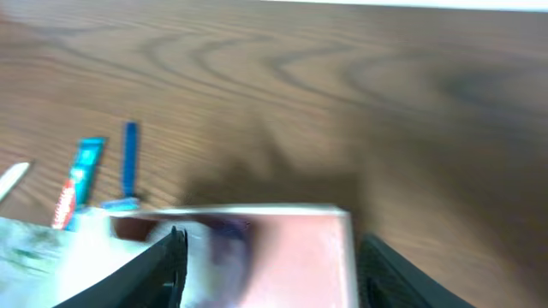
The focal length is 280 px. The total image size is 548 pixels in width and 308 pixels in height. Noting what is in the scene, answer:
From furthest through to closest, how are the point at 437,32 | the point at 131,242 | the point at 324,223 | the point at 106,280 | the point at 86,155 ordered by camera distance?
the point at 86,155
the point at 437,32
the point at 324,223
the point at 131,242
the point at 106,280

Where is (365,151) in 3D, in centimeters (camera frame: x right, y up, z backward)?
(9.6, 0.1, -28.4)

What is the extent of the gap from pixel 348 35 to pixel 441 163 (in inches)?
7.11

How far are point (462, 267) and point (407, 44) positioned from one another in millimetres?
235

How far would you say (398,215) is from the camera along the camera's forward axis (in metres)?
0.258

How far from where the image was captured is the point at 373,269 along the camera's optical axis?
8.2cm

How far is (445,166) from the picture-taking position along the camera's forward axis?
263 mm

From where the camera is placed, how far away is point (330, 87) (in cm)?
31.7

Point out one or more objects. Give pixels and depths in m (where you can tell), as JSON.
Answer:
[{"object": "purple bottle", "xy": [228, 246]}, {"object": "container", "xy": [312, 248], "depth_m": 0.265}]

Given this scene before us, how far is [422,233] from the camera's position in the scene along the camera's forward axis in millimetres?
249

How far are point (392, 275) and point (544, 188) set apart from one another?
268 millimetres

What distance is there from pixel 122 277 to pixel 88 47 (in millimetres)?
487

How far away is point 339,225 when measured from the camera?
0.267m

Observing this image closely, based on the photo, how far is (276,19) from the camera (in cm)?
36.5

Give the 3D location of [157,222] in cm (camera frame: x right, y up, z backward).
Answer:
(-9.1, -5.5, -22.0)

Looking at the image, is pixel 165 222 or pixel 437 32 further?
pixel 437 32

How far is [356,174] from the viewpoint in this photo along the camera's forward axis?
279 millimetres

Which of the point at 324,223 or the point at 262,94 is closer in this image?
the point at 324,223
